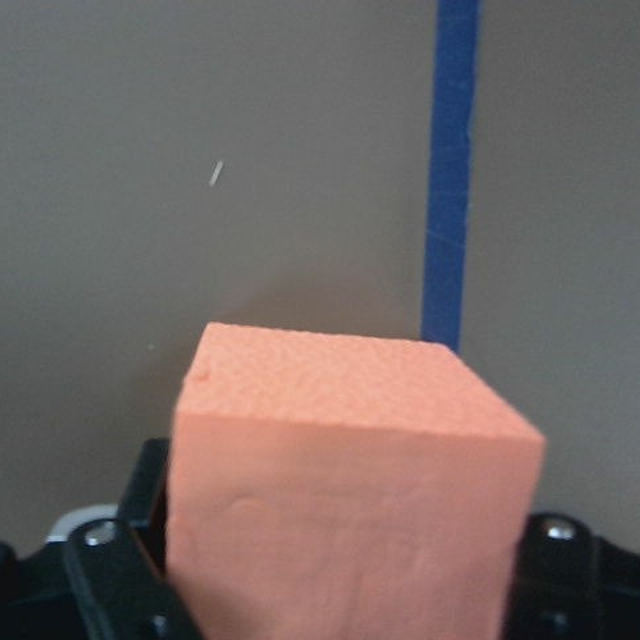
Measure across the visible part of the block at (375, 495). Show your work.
True size ≈ 6.3 cm
Edges: (168, 477), (527, 509)
Apparent size = sqrt((527 - 168)^2 + (509 - 477)^2) = 360 px
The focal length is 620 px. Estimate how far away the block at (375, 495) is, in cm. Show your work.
Depth = focal length * true size / apparent size = 620 * 6.3 / 360 = 10.8 cm
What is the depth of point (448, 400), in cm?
12.2
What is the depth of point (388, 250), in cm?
16.8
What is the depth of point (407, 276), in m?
0.17
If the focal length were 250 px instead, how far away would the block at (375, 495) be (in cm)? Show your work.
Depth = focal length * true size / apparent size = 250 * 6.3 / 360 = 4.4 cm
